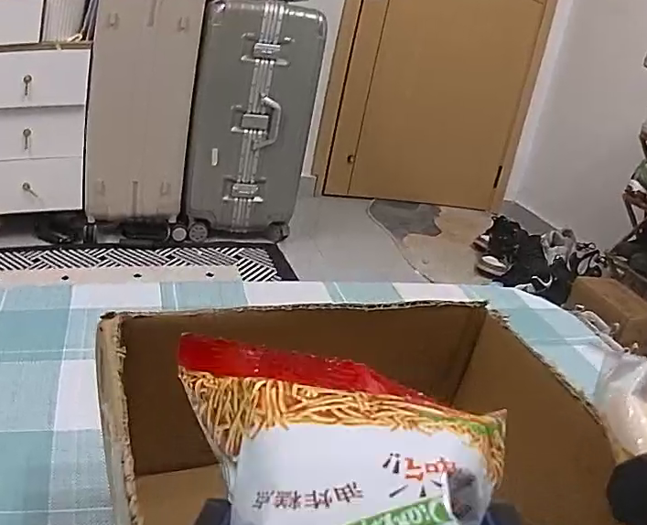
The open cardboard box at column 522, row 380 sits 33.0 centimetres from the camera.
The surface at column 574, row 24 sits 270.4 centimetres from the camera.
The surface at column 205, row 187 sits 206.0 centimetres from the camera.
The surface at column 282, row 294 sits 62.6 centimetres from the camera.
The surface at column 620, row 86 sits 242.4 centimetres from the camera.
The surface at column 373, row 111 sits 270.6 centimetres from the camera.
